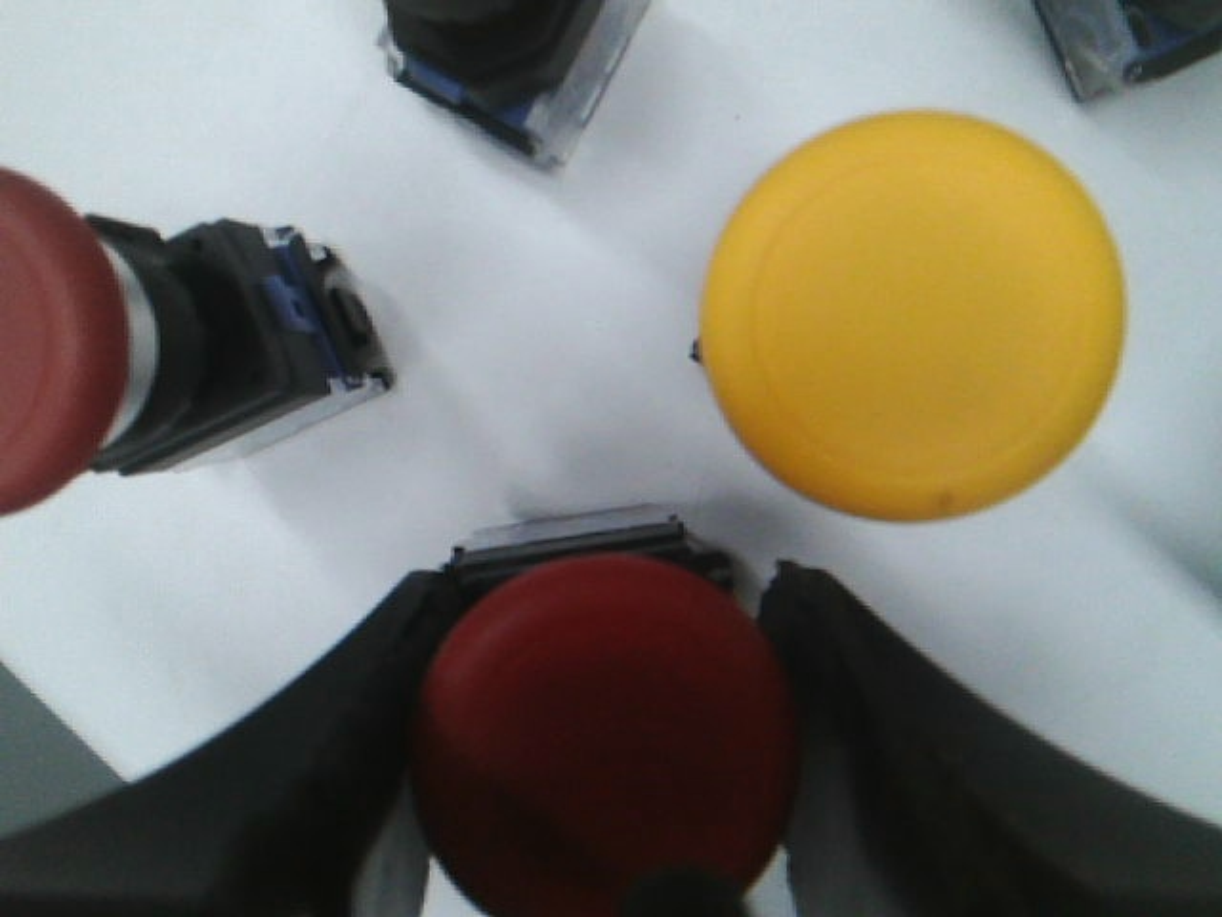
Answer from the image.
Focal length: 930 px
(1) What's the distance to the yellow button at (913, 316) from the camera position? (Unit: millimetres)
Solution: 85 millimetres.
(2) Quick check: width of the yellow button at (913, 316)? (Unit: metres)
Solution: 0.038 metres.
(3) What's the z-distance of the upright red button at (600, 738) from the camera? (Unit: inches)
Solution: 3.6 inches.
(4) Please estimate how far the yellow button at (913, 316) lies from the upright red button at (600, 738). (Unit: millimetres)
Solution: 50 millimetres.
